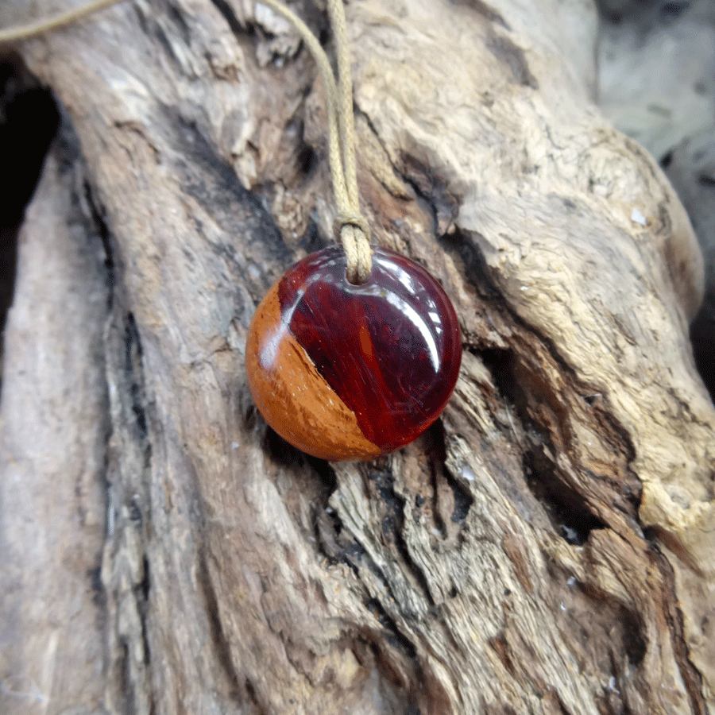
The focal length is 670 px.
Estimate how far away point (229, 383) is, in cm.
10.6
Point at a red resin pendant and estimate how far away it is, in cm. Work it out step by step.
Position in the image: (353, 355)
Edges: (253, 398), (454, 312)
Apparent span = √((454 − 253)² + (398 − 312)²) = 219 px
Real span ≈ 3.0 cm
Depth = focal length × real span / apparent span = 670 × 3.0 / 219 = 9.2 cm
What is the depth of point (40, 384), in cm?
11.7
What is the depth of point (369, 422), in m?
0.092
